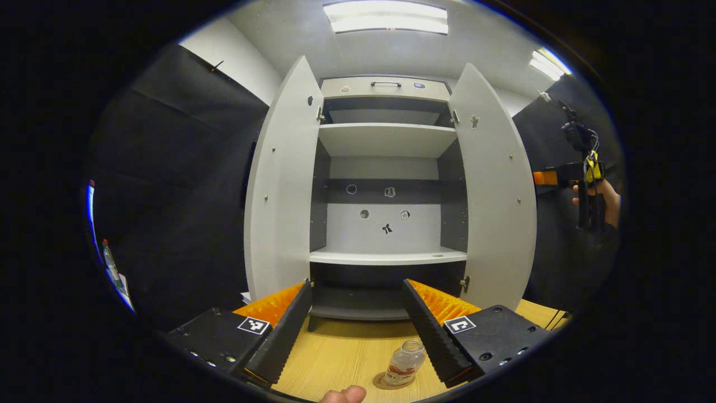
- depth at the point at x=296, y=206: 0.366 meters.
- the point at x=259, y=113 depth from viewpoint: 1.020 meters.
- closest between the point at x=374, y=213 and the point at x=475, y=158: The point at x=475, y=158.
- the point at x=361, y=245 z-depth: 0.715 meters.
- the point at x=326, y=280 → the point at x=259, y=113 length: 1.318 meters.
- the point at x=291, y=232 camera range: 0.343 meters.
- the point at x=326, y=280 camera depth: 0.679 meters.
